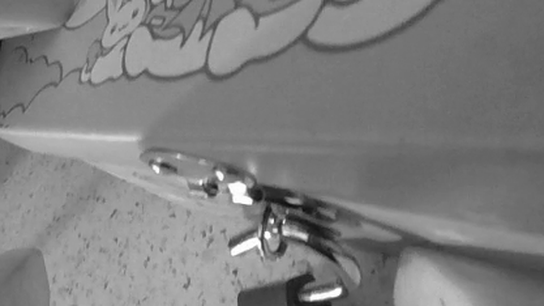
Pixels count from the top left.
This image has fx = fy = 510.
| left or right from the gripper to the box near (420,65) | right |
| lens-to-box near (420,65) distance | 4.8 cm |
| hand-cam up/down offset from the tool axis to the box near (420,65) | 5.2 cm up |
